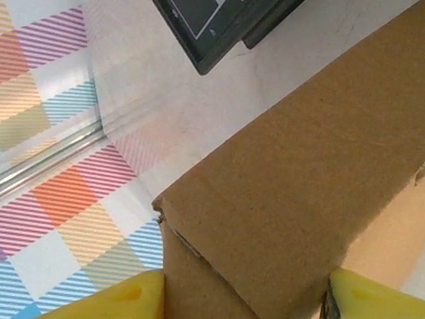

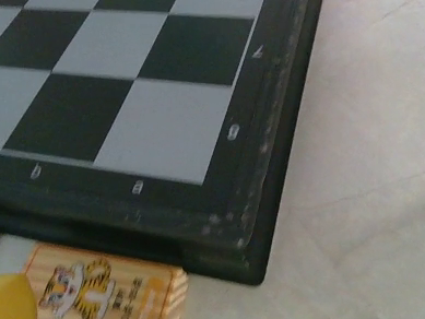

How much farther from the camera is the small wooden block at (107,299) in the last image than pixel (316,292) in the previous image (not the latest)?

6.5 cm.

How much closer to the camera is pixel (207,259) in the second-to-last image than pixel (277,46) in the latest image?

7.5 cm.

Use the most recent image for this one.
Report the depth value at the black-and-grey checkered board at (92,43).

18.7 cm.

